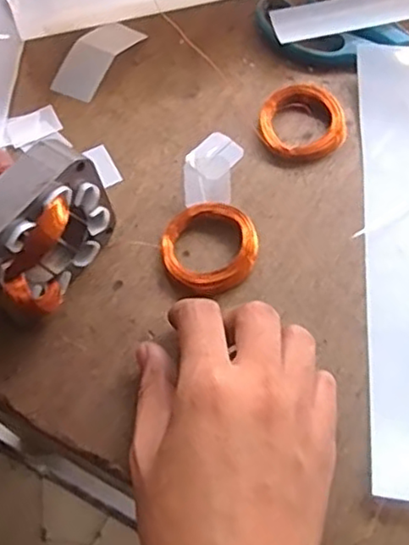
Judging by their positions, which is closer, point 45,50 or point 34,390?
point 34,390

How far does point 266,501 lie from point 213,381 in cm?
5.0

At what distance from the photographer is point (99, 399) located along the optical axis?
0.350m

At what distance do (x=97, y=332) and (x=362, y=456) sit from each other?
15.6 centimetres

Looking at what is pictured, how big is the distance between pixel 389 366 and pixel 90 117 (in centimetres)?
25.8

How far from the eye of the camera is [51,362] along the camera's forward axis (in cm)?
36.4

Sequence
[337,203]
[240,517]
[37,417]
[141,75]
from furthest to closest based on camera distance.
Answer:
1. [141,75]
2. [337,203]
3. [37,417]
4. [240,517]

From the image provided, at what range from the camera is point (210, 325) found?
0.297 m

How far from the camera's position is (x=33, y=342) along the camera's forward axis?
0.371 meters

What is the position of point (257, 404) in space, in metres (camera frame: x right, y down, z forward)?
(0.023, 0.053, 0.270)

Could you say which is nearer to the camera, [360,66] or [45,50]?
[360,66]

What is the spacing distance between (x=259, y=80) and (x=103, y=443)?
0.257 metres

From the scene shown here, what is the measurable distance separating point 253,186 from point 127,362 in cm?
13.1

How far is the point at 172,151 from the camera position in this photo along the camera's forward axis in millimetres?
421

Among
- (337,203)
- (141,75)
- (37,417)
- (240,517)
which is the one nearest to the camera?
(240,517)

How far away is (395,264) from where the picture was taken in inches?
14.37

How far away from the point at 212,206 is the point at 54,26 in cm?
19.2

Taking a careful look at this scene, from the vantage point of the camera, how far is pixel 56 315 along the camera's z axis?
375 millimetres

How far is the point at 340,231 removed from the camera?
0.380 metres

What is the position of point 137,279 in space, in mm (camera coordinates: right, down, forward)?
(-37, 3, 380)

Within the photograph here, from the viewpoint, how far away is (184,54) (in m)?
0.457

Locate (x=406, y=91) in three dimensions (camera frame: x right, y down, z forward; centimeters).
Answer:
(13.7, -12.3, 41.2)

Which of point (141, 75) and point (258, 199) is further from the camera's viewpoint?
point (141, 75)
